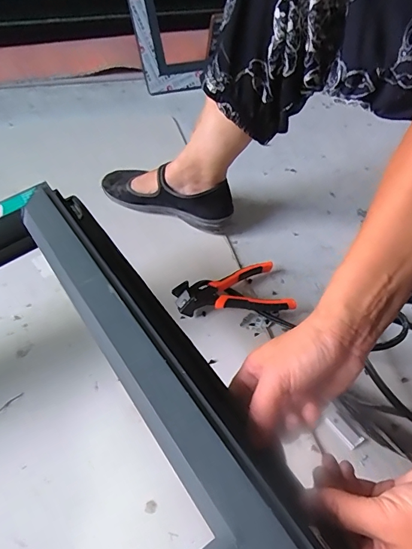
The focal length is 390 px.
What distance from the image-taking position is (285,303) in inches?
21.92

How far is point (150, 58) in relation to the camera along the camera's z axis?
104.1cm

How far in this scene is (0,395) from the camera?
1.591 feet

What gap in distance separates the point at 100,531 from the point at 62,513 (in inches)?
1.76

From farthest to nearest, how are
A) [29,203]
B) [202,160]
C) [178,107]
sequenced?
[178,107], [202,160], [29,203]

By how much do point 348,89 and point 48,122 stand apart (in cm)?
76.9

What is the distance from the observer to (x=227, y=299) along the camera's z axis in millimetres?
556

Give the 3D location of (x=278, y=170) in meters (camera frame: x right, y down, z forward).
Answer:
(0.157, -0.220, 0.839)

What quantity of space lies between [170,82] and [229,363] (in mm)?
837

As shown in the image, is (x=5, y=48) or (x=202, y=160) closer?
(x=202, y=160)

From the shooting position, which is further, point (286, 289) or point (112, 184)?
point (112, 184)

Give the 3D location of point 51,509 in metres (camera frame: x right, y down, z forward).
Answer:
(-0.156, 0.240, 0.401)

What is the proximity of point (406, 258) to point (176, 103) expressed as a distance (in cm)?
91.7

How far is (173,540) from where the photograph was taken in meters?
0.374

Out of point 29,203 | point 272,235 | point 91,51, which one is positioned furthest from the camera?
point 91,51

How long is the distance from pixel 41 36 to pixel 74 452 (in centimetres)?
123.4

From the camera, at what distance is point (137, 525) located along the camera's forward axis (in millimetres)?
388

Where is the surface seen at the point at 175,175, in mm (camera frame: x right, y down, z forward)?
(-47, -157, 642)

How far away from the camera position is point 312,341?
11.29 inches

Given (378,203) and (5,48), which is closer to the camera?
(378,203)

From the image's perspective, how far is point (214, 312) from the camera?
0.569m

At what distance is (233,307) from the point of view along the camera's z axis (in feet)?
1.844

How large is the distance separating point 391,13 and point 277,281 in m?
0.368
